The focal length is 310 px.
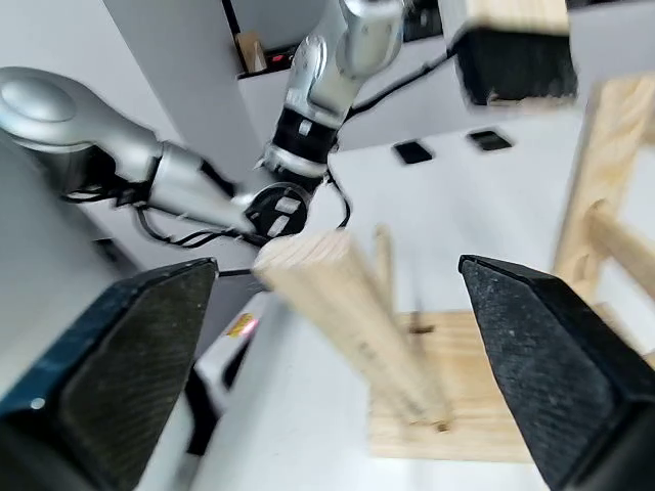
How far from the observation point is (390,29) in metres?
0.238

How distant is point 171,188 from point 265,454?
270 mm

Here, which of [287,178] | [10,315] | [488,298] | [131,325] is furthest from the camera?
[287,178]

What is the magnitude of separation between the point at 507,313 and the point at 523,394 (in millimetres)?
18

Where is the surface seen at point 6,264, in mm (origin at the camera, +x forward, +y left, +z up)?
(214, 228, -6)

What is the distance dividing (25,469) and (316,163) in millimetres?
294

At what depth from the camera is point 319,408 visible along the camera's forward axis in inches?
13.02

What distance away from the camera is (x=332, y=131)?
0.977ft

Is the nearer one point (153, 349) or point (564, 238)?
point (153, 349)

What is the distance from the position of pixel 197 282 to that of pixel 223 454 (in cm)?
30.7

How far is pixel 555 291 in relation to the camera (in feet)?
0.217

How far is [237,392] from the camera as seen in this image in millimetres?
373

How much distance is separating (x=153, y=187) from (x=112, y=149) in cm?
4.1

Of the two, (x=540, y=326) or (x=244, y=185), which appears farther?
(x=244, y=185)

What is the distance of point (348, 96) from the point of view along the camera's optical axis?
0.284 m

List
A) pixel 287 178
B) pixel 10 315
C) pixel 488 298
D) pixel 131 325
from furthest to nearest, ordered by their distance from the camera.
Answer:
pixel 287 178 → pixel 10 315 → pixel 488 298 → pixel 131 325

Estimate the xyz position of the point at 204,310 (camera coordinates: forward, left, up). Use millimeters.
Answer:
(93, 39, -16)

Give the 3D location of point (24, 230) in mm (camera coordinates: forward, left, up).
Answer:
(226, 227, 18)

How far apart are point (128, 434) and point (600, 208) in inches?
10.60

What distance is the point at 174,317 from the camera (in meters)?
0.076

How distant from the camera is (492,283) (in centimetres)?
8.3

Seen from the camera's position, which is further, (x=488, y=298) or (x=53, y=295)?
(x=53, y=295)

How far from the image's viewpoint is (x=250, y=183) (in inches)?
12.08
